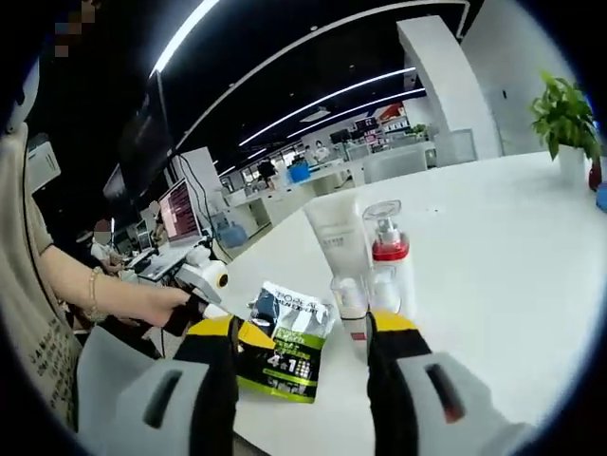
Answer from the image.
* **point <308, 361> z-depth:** 19.9 centimeters
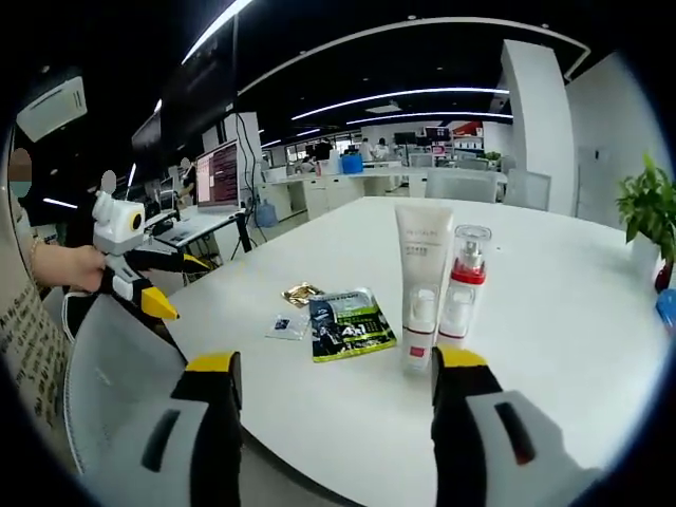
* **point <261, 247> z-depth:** 71.5 centimeters
